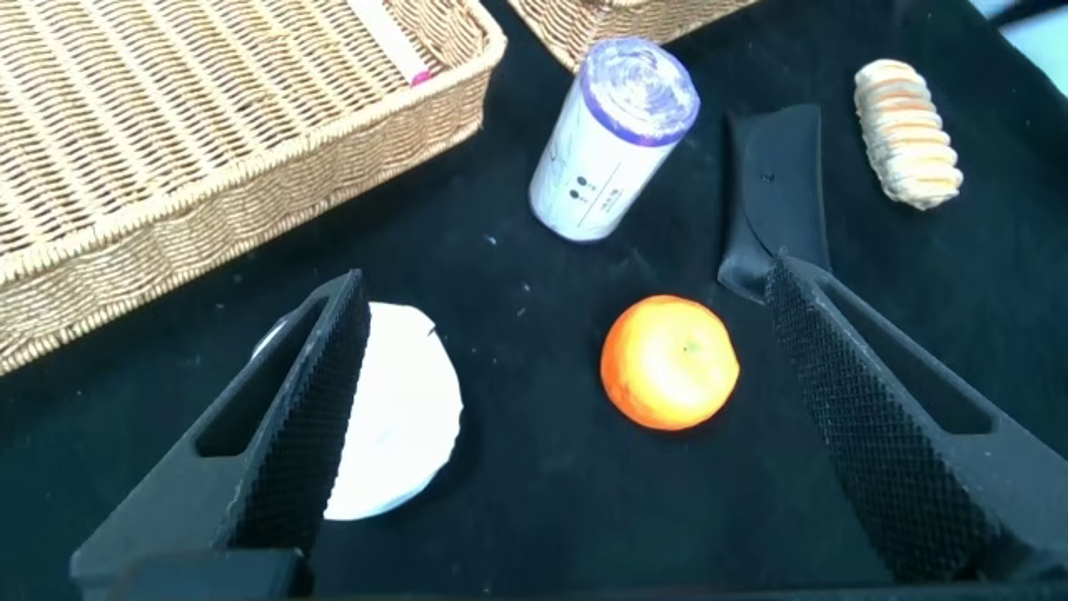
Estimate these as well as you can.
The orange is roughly 0.07 m across.
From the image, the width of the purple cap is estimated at 0.06 m.
